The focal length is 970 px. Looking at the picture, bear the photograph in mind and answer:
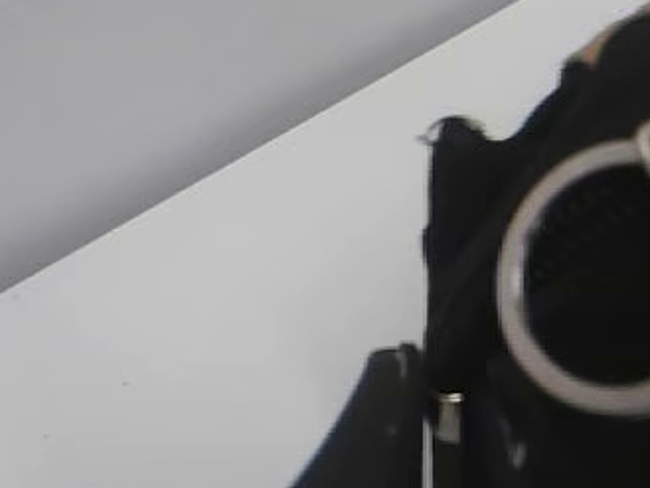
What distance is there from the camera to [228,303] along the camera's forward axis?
0.41 meters

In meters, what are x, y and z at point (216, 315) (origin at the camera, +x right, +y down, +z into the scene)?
(-0.044, 0.028, 0.406)

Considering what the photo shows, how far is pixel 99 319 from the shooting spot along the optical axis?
421 millimetres

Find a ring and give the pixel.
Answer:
(629, 275)

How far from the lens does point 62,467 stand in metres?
0.38

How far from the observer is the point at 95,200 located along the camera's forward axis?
463 millimetres

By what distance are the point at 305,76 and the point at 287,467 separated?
0.692ft

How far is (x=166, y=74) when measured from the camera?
1.461 ft

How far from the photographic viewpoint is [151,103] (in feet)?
1.48

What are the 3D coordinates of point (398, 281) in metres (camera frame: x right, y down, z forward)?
(0.030, 0.015, 0.393)

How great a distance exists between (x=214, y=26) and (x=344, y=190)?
0.314 ft

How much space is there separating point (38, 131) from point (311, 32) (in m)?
0.13

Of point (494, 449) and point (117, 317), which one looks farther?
point (117, 317)

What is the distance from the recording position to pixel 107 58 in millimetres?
426

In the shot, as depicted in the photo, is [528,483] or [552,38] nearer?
[528,483]

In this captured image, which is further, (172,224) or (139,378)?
(172,224)

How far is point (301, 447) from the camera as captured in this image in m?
0.35

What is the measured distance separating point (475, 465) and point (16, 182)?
37.5 cm
